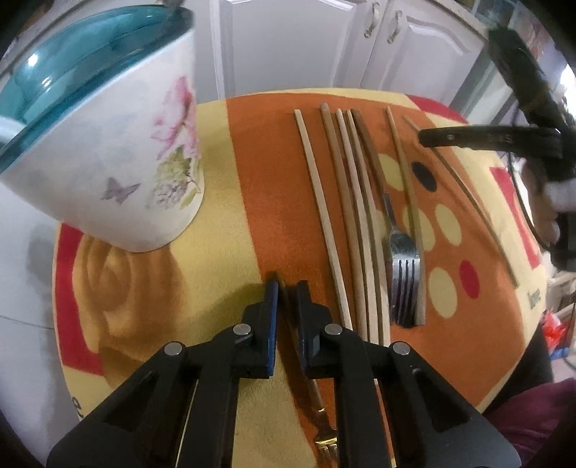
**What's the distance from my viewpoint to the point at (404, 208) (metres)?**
Approx. 0.162m

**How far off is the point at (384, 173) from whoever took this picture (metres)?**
Approx. 0.175m

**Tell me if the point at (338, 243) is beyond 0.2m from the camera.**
Nope

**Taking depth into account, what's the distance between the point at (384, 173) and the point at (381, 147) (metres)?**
Approx. 0.034m

